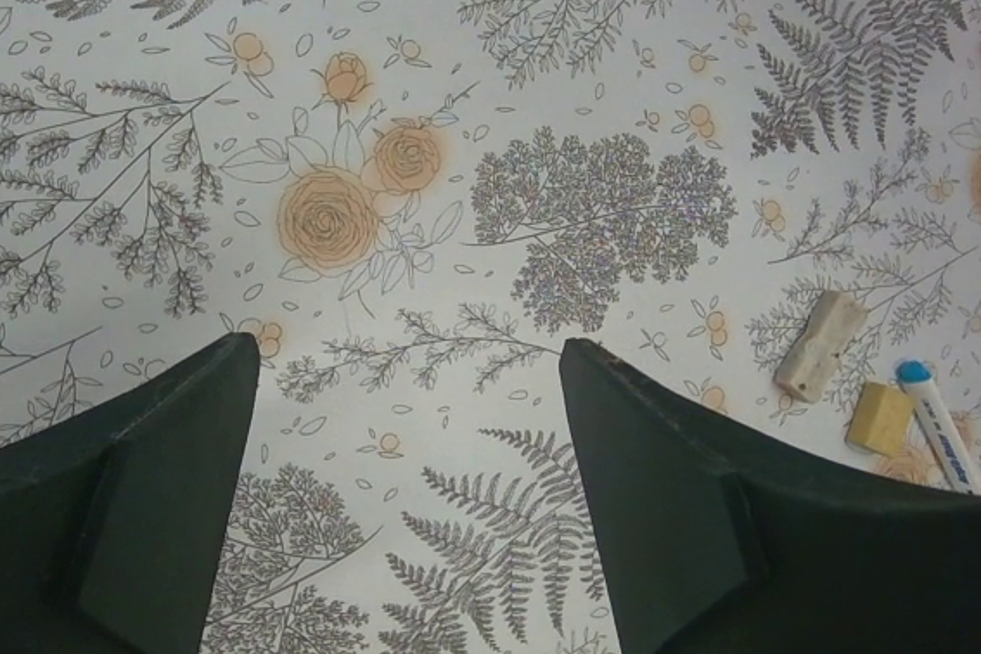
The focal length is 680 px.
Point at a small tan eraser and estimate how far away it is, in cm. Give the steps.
Location: (883, 414)
Edge pixels: (871, 449), (892, 388)
Size in the image = √((892 - 871)² + (449 - 388)²) = 65 px
Real size ≈ 3.2 cm
Distance = focal length × real size / size in the image = 680 × 3.2 / 65 = 33.5 cm
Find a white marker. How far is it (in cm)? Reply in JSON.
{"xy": [914, 376], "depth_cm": 34.0}
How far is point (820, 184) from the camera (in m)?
0.332
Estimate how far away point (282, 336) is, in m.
0.262
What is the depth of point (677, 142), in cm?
30.9
